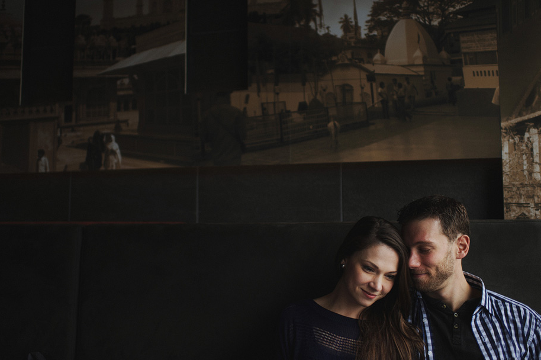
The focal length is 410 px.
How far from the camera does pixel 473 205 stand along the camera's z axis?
2799 millimetres

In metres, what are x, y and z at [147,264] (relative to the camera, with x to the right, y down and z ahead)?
(-0.40, 0.28, 1.34)

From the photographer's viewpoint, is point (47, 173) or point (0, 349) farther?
point (47, 173)

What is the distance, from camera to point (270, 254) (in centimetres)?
128

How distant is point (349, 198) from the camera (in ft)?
10.1

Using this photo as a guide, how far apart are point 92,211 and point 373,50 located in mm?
2703

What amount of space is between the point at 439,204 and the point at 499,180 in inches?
78.0

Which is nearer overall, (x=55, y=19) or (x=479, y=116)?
(x=479, y=116)

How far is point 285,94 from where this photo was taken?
3.33 m

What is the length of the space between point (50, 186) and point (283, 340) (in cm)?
332

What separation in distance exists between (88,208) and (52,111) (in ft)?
3.58

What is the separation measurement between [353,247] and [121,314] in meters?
0.78

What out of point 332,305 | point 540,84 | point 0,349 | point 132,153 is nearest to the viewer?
point 332,305

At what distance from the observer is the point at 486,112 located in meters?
2.84

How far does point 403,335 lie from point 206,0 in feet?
11.2

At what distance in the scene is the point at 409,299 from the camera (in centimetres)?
113

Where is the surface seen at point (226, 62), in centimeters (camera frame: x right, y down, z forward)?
(-37, -101, 353)

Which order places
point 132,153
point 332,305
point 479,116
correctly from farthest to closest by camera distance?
point 132,153 → point 479,116 → point 332,305

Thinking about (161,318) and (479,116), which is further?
(479,116)

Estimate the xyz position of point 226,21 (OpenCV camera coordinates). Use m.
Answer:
(-0.39, -1.38, 3.58)

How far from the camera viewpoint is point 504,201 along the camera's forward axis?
2.58m

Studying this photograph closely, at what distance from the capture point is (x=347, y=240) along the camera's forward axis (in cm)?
115

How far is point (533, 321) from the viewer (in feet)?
3.52
